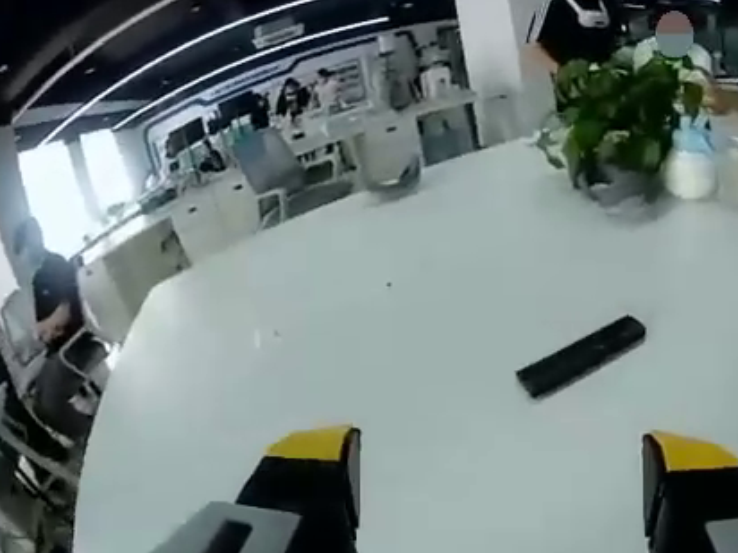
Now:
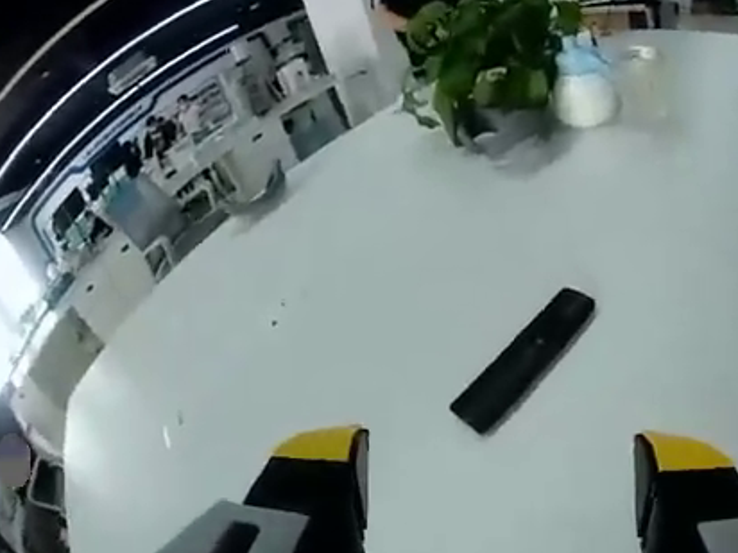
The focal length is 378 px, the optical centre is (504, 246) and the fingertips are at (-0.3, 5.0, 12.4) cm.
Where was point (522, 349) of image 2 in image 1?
[583, 347]
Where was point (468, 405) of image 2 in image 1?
[531, 375]
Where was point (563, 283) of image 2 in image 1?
[627, 312]
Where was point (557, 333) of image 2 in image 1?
[613, 344]
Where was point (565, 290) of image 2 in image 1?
[627, 317]
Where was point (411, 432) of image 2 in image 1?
[478, 386]
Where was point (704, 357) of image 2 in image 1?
[720, 390]
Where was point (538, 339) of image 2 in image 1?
[599, 344]
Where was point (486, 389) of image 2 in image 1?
[549, 367]
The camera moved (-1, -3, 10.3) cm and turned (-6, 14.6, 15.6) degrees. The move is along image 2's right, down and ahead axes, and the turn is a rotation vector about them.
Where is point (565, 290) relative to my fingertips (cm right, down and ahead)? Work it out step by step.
In image 1: (627, 317)
Lens distortion: small
Corrected for the turn = (627, 317) rotated by (6, -14.6, -15.6) degrees = (535, 254)
Parallax in y = 254 - 290 = -36 px
Pixels from centre = 254 - 246 = 8 px
Depth = (focal length × move down - pixels from centre × move ahead) / parallax = (378 × (-3) - 8 × 10.3) / (-36) = (-1134 - 82.4) / (-36) = -1216.4 / (-36) = 33.8 cm
Right of the camera = (x - centre x) × depth / focal length = (565 - 504) × 33.8 / 378 = 5.5 cm
Down from the camera = (y - centre y) × depth / focal length = (290 - 246) × 33.8 / 378 = 3.9 cm
Offset = (right, down, depth) - fingertips = (5.5, 3.9, 33.8) - (-0.3, 5.0, 12.4) = (5.8, -1.1, 21.4) cm
Would the fingertips close on that exact spot? no
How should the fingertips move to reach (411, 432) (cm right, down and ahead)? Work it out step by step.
In image 1: (478, 386)
Lens distortion: too large to triangulate
Estimated depth ≈ 27.3 cm
Right of the camera ≈ -7.6 cm
Down from the camera ≈ 15.0 cm
Offset = (right, down, depth) - fingertips = (-7.6, 15.0, 27.3) - (-0.3, 5.0, 12.4) = (-7.3, 10.0, 14.9) cm
Would the fingertips close on that exact spot? no
